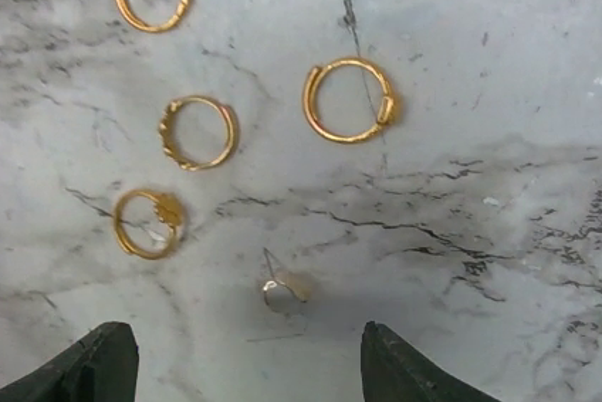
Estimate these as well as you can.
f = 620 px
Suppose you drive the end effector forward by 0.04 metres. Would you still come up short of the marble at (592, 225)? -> no
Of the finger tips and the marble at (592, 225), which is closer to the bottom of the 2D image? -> the finger tips
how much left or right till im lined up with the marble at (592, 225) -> right: 0.086 metres
